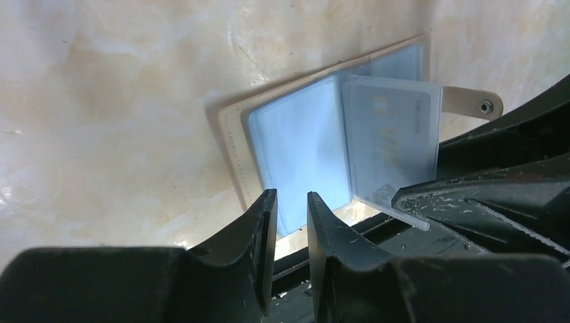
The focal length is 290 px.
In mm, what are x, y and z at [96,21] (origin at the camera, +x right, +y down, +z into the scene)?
(-77, -56, 114)

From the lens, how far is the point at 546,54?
28.8cm

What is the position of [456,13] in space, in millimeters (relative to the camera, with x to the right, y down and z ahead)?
(121, -107, 208)

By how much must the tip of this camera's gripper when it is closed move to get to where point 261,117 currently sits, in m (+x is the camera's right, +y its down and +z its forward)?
(-0.016, -0.044, 0.014)

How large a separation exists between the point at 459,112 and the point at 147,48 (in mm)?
214

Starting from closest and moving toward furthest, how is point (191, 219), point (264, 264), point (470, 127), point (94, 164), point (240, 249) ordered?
point (240, 249) → point (264, 264) → point (94, 164) → point (191, 219) → point (470, 127)

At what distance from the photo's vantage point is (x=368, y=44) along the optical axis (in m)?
0.181

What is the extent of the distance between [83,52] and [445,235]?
361 millimetres

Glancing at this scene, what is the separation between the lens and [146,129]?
0.139 metres

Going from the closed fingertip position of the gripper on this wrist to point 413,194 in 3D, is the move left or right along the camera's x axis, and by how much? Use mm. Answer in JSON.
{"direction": "right", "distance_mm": 65}

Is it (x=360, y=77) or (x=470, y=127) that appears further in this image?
(x=470, y=127)

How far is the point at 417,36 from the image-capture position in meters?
0.198

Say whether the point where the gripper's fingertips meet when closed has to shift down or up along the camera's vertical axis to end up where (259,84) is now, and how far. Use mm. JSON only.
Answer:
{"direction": "up", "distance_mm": 61}

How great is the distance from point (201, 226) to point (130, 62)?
0.097 m

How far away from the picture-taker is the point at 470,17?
0.216 m

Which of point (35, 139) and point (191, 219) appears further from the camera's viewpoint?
point (191, 219)

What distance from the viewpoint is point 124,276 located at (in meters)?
0.031

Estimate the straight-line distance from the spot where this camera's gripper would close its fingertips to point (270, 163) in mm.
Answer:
35

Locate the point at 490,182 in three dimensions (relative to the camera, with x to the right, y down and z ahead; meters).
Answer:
(0.095, 0.010, 0.136)

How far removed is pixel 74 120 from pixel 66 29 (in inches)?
1.41

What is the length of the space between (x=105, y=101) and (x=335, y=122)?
126mm

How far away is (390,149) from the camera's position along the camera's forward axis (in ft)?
0.569

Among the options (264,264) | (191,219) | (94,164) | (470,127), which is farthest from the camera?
(470,127)

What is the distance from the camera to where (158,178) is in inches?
5.93

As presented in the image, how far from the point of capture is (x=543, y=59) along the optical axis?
0.289 metres

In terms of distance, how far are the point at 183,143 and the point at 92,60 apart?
2.05 inches
